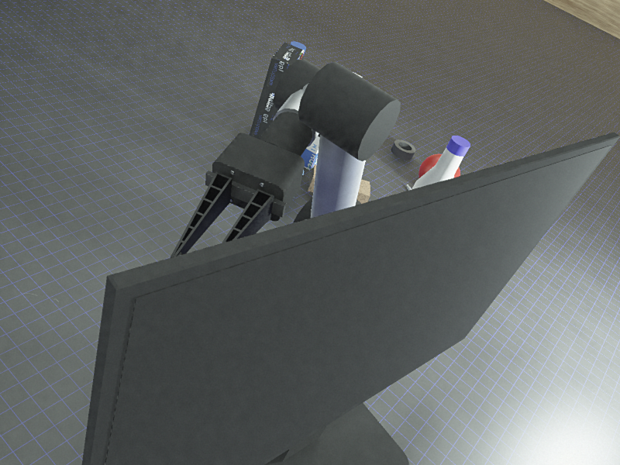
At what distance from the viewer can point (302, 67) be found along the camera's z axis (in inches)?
27.27

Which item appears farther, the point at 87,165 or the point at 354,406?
the point at 87,165

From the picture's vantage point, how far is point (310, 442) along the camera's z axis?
2.031 feet

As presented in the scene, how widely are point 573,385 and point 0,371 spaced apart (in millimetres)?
778

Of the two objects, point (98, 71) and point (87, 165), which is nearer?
point (87, 165)

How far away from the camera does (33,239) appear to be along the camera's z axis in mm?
728

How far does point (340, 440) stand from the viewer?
0.636 m

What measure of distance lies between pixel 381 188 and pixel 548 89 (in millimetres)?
1205

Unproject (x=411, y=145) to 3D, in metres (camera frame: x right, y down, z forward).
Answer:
(0.229, -0.196, 1.249)

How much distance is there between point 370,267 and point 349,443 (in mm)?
355

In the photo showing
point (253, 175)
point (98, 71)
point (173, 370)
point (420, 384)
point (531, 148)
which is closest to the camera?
point (173, 370)

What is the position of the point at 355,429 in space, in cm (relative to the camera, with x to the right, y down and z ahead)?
(5.3, 23.1, 65.3)

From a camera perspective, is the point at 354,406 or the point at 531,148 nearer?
the point at 354,406

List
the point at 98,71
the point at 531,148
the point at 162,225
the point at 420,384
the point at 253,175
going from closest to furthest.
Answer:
1. the point at 253,175
2. the point at 420,384
3. the point at 162,225
4. the point at 98,71
5. the point at 531,148

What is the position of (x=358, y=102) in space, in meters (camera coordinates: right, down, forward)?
(0.048, -0.128, 0.547)

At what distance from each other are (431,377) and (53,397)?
0.474 metres

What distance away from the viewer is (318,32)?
166.8 cm

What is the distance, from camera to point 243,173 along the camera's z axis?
22.40 inches

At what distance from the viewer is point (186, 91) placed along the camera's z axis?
1148mm

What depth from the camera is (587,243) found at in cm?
120.5

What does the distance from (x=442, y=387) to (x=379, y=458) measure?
0.169m

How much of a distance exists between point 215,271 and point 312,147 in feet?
2.681

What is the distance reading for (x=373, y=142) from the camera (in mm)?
579
